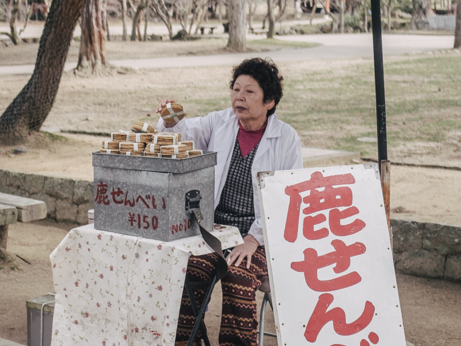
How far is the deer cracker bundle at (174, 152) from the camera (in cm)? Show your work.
Edges: (160, 152), (188, 151)
Physical span ~ 9.9 cm
Apparent span = sqrt((188 - 160)**2 + (152 - 151)**2) = 28 px
Focal length ~ 720 px
Distance = focal length * physical span / apparent span = 720 * 9.9 / 28 = 254.6 cm
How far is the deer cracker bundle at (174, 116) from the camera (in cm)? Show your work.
Edges: (172, 101), (172, 127)
Physical span ~ 10.6 cm
Apparent span = 127 - 101 = 26 px
Distance = focal length * physical span / apparent span = 720 * 10.6 / 26 = 293.5 cm
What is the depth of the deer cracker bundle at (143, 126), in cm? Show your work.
Edges: (130, 129), (155, 130)
Physical span ~ 9.6 cm
Apparent span = sqrt((155 - 130)**2 + (130 - 129)**2) = 25 px
Distance = focal length * physical span / apparent span = 720 * 9.6 / 25 = 276.5 cm
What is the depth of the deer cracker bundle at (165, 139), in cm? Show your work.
Edges: (153, 138), (181, 139)
Physical span ~ 10.3 cm
Apparent span = sqrt((181 - 153)**2 + (139 - 138)**2) = 28 px
Distance = focal length * physical span / apparent span = 720 * 10.3 / 28 = 264.9 cm
